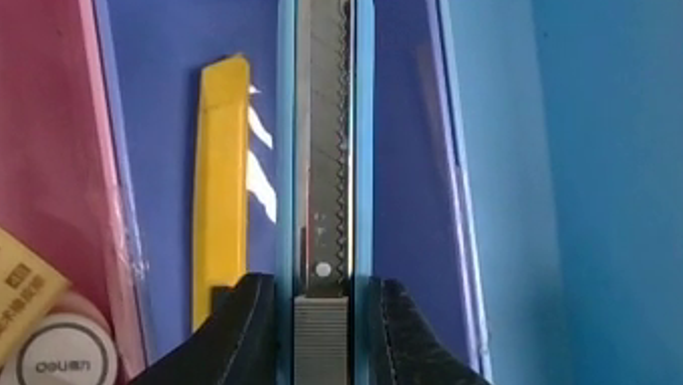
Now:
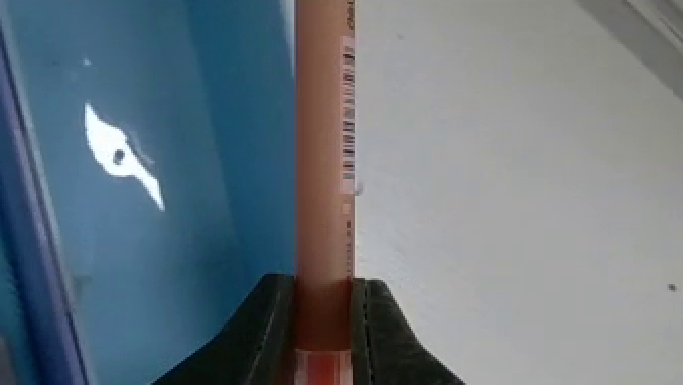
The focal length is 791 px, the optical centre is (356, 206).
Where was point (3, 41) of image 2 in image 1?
[448, 75]
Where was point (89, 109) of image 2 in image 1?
hidden
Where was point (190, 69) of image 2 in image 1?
[534, 112]
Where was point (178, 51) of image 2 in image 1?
[523, 93]
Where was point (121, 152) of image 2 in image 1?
hidden
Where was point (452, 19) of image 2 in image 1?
out of view
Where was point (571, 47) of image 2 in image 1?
out of view
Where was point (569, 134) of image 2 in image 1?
out of view
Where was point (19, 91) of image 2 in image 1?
[459, 126]
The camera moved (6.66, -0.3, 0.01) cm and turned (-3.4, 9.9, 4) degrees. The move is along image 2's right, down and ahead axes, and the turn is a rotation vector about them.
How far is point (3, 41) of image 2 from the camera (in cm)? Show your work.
In image 1: (448, 75)
Lens distortion: small
Without the rotation = (448, 75) rotated by (3.4, -9.9, -4) degrees = (300, 25)
Shift in x = 300 - 3 = 297 px
Pixels from centre = 300 - 356 = -56 px
Depth = (focal length * move right - pixels from centre * move ahead) / shift = (791 * 6.66 - (-56) * 0.01) / 297 = (5268.06 - (-0.56)) / 297 = 5268.62 / 297 = 17.7 cm
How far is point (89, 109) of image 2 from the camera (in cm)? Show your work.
In image 1: hidden, so can't triangulate
Estimated depth: about 25.4 cm
